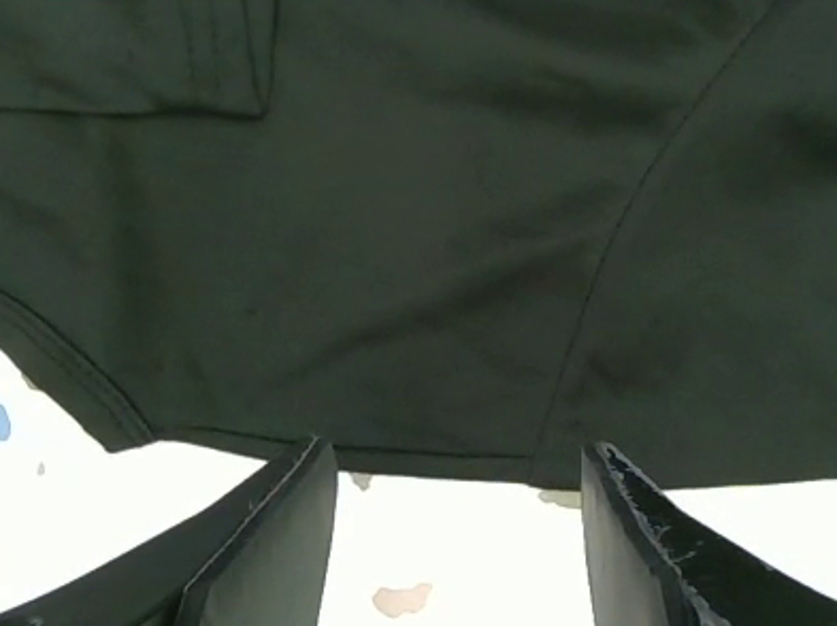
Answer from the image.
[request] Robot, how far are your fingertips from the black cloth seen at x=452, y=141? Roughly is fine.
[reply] 117 mm
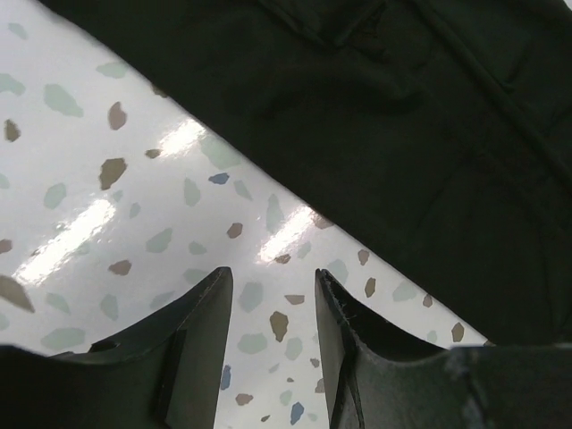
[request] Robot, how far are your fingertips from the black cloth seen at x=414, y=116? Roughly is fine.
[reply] 152 mm
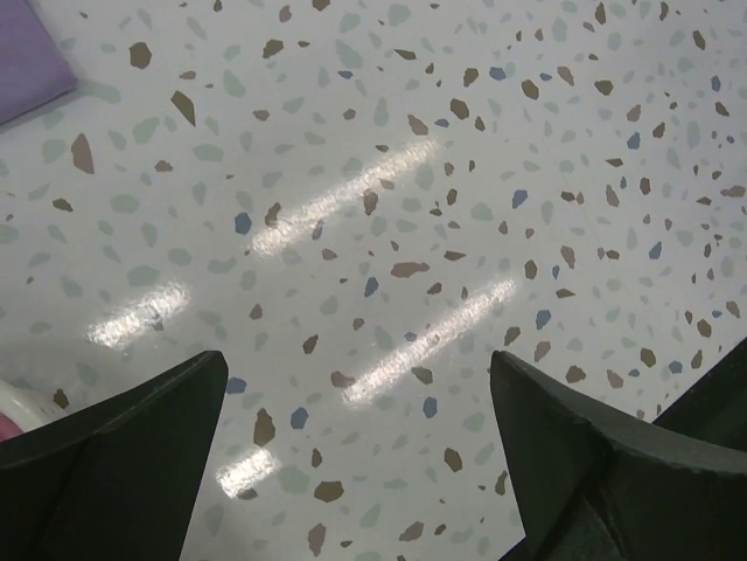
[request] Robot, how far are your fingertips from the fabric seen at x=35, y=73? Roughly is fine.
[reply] 291 mm
